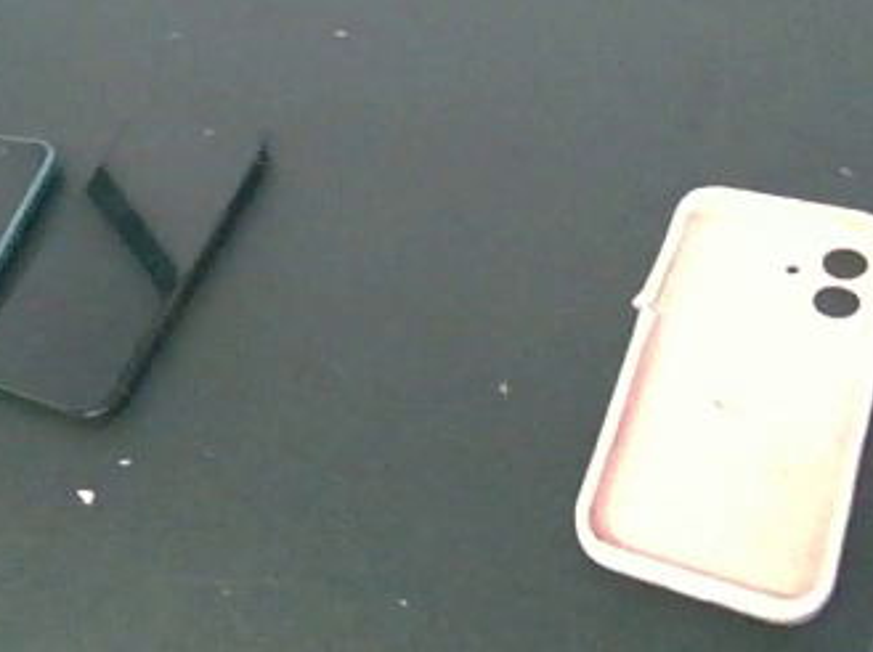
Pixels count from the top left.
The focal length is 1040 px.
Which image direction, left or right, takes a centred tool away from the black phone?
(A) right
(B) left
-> A
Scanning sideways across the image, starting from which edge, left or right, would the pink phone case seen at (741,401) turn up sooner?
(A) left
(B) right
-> B
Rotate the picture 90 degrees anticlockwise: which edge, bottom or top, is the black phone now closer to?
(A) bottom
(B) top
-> A
